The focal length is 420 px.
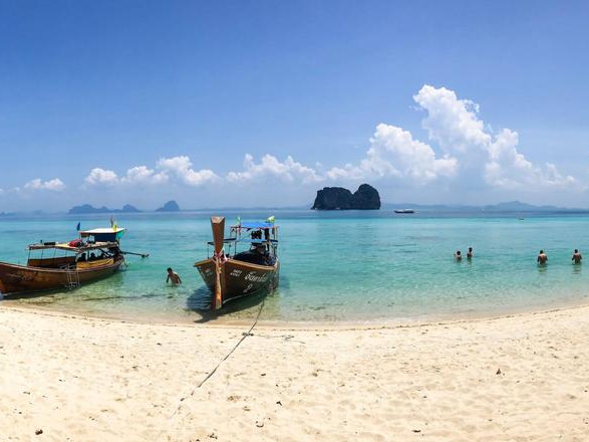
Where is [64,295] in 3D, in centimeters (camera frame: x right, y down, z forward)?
(-1161, 379, 2111)

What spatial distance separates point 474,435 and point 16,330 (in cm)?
1148

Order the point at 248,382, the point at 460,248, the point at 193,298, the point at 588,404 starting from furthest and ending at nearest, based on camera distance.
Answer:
the point at 460,248
the point at 193,298
the point at 248,382
the point at 588,404

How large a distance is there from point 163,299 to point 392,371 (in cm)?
1353

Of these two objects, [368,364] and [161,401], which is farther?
[368,364]

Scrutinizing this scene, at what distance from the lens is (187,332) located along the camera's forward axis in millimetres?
13144

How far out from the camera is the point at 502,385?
801cm

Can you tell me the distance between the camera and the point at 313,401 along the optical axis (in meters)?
7.53

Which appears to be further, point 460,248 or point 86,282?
point 460,248

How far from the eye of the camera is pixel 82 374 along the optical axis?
8342 millimetres

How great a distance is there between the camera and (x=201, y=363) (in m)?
9.67

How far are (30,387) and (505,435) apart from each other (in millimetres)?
7633

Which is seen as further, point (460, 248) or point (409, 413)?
point (460, 248)

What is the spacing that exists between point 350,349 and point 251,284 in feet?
27.6

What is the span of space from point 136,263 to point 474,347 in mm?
29587

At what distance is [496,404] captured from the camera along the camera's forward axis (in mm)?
7191

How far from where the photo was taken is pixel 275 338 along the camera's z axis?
12.5 m

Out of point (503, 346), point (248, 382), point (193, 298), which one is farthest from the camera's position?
point (193, 298)

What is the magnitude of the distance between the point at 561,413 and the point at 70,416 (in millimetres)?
7513

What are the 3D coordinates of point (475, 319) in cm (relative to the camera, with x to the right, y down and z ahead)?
(639, 351, 1515)

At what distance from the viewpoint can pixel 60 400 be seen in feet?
22.5

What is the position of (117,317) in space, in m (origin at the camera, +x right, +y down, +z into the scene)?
(-6.91, 3.79, 16.39)

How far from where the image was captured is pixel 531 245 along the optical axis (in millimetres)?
44382
